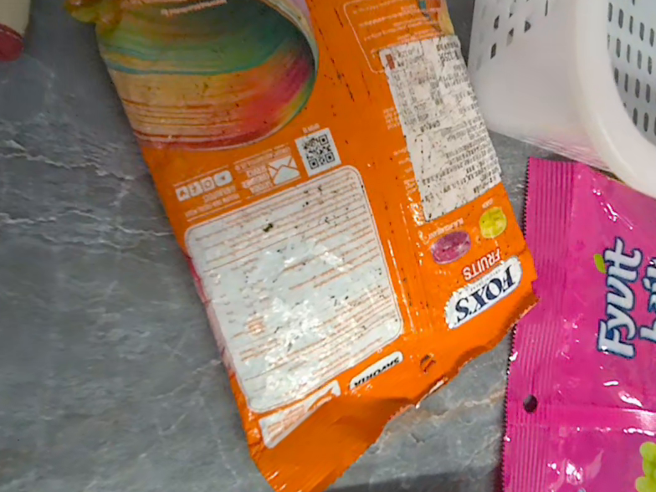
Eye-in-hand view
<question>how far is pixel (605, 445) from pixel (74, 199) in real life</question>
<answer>Around 24.3 centimeters.</answer>
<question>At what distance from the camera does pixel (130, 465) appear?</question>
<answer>It's roughly 19.4 centimeters from the lens.</answer>
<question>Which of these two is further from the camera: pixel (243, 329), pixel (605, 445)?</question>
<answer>That's pixel (605, 445).</answer>
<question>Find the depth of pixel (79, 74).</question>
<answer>About 18.6 centimeters from the camera.</answer>
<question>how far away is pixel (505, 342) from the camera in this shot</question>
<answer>25.3 centimeters, roughly.</answer>
